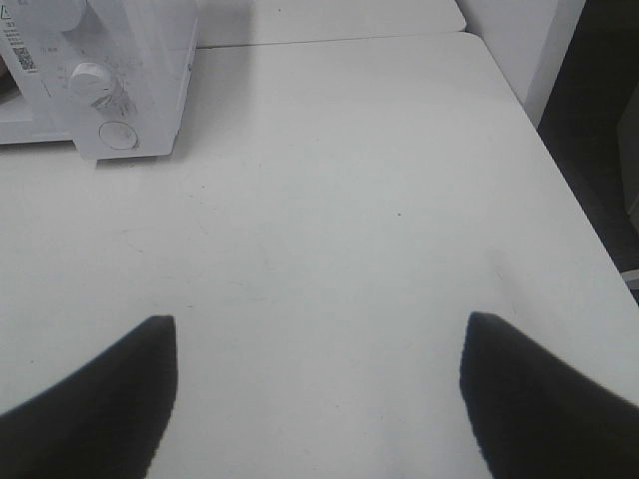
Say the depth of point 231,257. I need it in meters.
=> It's about 0.448m away.
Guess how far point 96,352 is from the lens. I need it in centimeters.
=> It's roughly 39.2cm from the lens.
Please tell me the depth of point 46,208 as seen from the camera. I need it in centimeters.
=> Approximately 50.0cm.
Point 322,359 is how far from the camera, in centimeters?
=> Point 322,359 sits about 38.0cm away.
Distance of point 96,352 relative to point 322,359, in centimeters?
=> Somewhere around 17.7cm.
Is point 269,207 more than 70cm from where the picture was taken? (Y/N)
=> N
